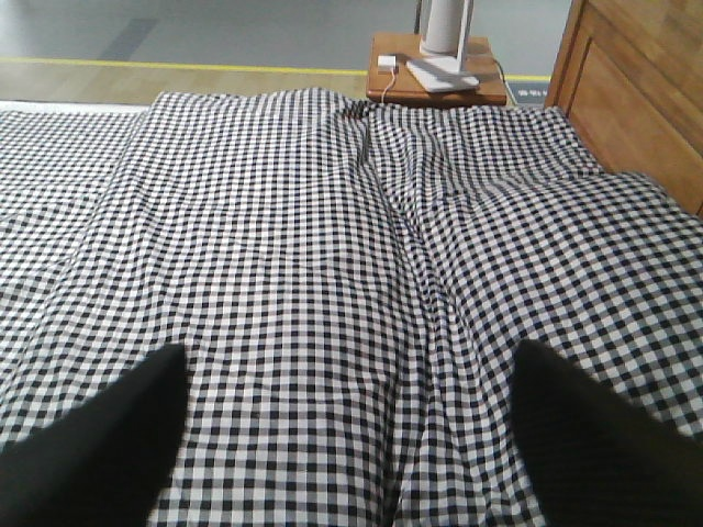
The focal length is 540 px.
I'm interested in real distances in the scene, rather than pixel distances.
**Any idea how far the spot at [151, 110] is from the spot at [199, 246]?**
around 1.8 feet

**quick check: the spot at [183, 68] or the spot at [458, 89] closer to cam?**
the spot at [458, 89]

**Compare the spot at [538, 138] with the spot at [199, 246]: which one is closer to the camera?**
the spot at [199, 246]

